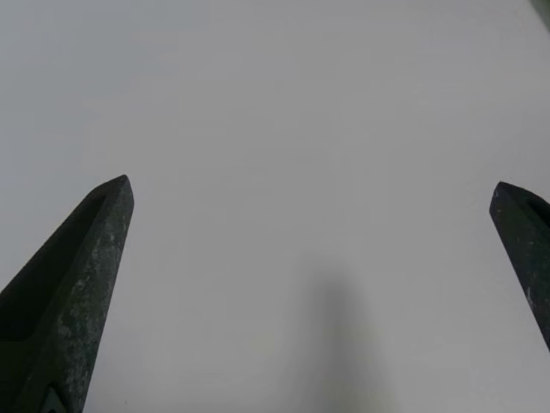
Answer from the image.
I need to know: is the spot at column 349, row 235 over 6.1 inches from the camera? Answer yes or no.
Answer: yes
I need to know: is the spot at column 422, row 251 over 5.2 inches from the camera? Answer yes or no.
Answer: yes
I need to know: is the spot at column 10, row 0 over 20 inches from the camera? Answer yes or no.
Answer: no
I need to know: is the spot at column 133, row 80 over 26 inches from the camera? Answer yes or no.
Answer: no
I need to know: is the spot at column 97, row 131 over 17 inches from the camera? Answer yes or no.
Answer: no
I need to know: is the spot at column 239, row 216 over 7 inches from the camera? Answer yes or no.
Answer: yes
